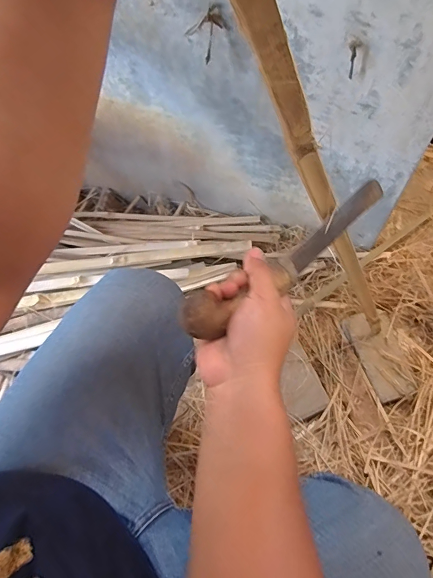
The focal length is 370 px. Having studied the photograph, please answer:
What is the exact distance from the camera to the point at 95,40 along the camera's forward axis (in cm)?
20.5

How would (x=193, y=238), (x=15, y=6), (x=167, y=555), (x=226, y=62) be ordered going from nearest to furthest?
(x=15, y=6)
(x=167, y=555)
(x=226, y=62)
(x=193, y=238)

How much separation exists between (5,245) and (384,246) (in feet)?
3.02

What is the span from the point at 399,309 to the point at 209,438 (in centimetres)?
73.2

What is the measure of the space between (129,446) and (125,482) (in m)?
0.04

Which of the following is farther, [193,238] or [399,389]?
[193,238]

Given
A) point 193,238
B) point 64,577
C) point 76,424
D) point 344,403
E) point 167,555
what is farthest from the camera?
point 193,238

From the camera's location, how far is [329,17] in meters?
0.55

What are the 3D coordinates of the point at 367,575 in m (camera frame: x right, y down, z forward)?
(0.141, 0.263, 0.336)

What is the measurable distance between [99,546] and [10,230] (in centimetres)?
27.0

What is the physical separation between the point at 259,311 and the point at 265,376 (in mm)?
51

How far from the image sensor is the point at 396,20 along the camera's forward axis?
0.51 metres

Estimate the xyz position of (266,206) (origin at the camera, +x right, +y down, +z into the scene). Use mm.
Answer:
(136, -218, 950)

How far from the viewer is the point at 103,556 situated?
33.0 centimetres

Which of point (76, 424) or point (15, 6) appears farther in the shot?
point (76, 424)

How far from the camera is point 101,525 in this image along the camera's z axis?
356 millimetres

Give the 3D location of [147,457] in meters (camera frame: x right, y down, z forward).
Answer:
(-0.077, 0.198, 0.460)

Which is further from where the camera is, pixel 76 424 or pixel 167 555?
pixel 76 424

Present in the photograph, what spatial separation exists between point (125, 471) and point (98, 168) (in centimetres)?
85.4

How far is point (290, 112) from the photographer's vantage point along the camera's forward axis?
0.29 meters

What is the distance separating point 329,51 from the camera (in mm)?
587

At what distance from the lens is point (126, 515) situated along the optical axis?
0.42 metres

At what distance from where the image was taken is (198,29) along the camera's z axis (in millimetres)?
638
